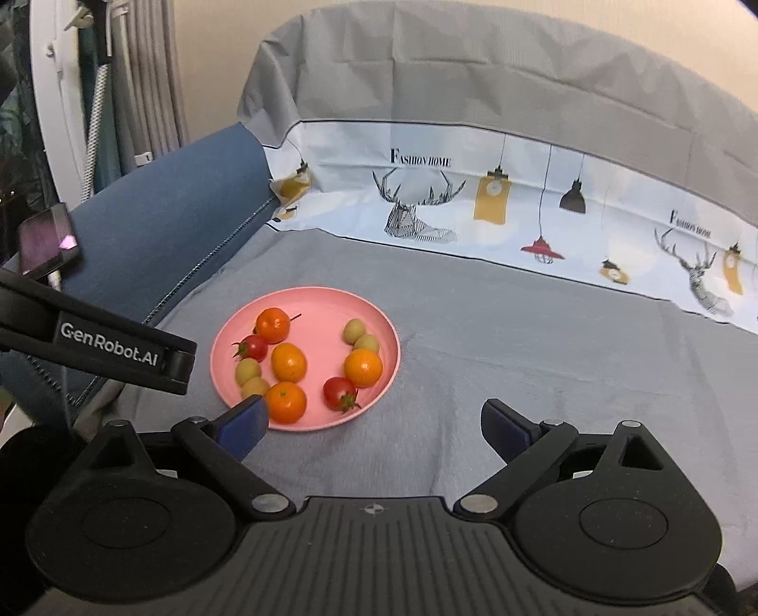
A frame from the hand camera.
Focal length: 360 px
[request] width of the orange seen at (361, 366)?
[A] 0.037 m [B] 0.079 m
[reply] [A]
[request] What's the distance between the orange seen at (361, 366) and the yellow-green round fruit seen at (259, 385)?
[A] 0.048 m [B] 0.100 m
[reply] [B]
